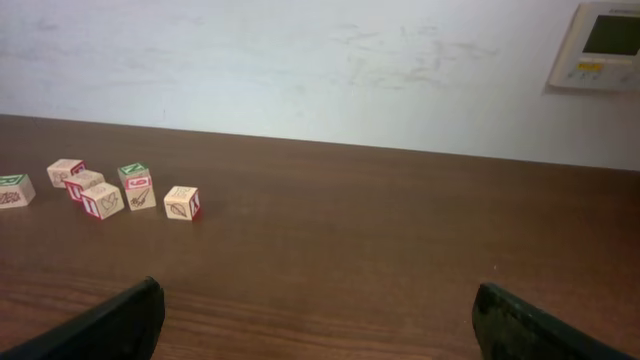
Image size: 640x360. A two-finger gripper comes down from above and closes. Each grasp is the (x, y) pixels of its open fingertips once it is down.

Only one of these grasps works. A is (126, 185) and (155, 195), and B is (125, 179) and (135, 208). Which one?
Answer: B

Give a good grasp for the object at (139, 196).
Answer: [[118, 195], [160, 185]]

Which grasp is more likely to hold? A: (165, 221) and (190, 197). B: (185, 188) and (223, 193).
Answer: A

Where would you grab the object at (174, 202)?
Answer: [[163, 207], [205, 211]]

